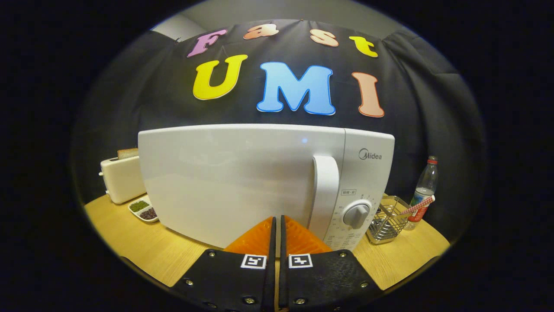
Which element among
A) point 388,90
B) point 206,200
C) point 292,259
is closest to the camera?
point 292,259

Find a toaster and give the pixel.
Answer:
(122, 177)

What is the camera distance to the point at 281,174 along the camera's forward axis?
0.144 metres

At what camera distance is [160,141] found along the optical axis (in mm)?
144

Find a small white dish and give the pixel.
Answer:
[143, 207]

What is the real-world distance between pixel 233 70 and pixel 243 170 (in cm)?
70.3

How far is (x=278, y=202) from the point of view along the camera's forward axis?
15.2 centimetres

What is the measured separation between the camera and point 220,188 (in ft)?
0.500

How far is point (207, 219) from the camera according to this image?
167 millimetres

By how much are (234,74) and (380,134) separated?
714 mm

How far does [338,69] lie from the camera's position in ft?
1.755

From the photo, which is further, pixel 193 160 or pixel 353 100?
pixel 353 100

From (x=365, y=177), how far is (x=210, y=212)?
0.658 ft

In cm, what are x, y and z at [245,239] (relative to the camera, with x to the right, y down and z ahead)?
(-2.8, 7.0, 9.3)

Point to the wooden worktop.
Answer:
(143, 249)

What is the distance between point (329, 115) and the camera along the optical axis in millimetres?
565

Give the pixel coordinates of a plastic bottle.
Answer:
[424,188]

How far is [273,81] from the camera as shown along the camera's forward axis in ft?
1.817

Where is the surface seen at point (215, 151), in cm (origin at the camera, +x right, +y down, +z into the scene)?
(-7.2, -1.3, 14.3)

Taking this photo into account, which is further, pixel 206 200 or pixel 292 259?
pixel 206 200

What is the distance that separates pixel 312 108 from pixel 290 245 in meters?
0.597
